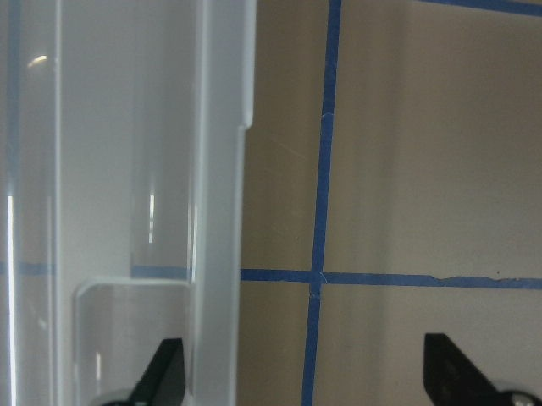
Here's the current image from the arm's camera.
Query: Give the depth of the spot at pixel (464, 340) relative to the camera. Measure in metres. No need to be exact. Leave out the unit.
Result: 0.35
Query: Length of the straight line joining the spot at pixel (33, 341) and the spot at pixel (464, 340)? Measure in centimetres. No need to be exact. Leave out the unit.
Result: 37
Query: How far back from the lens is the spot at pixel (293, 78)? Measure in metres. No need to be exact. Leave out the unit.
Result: 0.31
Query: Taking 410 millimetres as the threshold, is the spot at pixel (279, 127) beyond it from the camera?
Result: No
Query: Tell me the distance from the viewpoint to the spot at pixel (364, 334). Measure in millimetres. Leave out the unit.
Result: 341
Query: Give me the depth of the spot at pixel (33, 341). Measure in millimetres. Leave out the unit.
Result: 309
